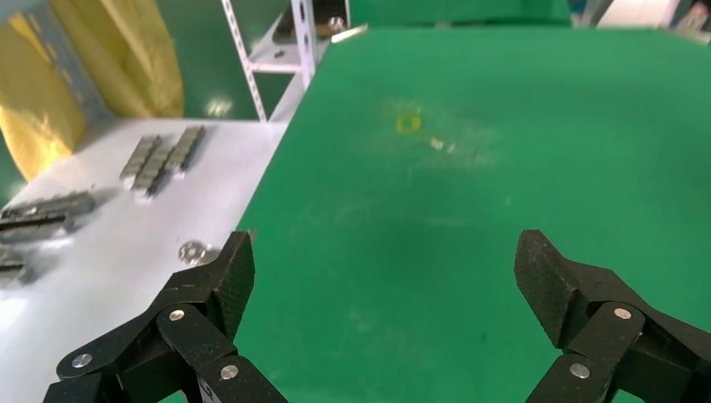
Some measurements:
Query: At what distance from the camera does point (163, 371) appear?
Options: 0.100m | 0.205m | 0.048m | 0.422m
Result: 0.100m
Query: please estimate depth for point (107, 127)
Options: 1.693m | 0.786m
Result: 0.786m
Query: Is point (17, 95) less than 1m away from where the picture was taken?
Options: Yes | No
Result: Yes
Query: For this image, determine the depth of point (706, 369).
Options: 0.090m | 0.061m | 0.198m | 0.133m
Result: 0.090m
